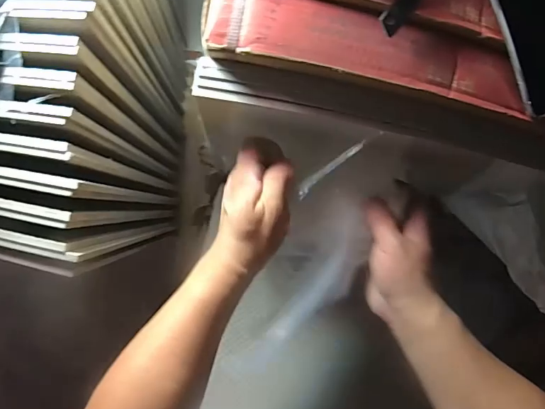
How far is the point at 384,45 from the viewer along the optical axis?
33.5 centimetres

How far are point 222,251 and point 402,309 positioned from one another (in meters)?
0.180

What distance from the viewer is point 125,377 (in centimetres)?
33.9

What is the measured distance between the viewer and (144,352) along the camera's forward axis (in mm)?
354

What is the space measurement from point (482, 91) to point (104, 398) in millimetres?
426

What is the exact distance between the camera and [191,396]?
36.0cm

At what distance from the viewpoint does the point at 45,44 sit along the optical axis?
0.340 metres

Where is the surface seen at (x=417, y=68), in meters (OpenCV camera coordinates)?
(0.123, -0.116, 0.346)

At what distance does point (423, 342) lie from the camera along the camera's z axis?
387 mm

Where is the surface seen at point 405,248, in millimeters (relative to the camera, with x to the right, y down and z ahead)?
(124, 41, 394)

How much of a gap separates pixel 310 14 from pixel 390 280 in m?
0.251

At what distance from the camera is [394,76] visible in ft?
1.114

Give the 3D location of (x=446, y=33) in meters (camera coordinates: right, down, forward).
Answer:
(0.151, -0.150, 0.340)

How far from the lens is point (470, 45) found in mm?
344

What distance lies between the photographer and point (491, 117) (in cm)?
35.9
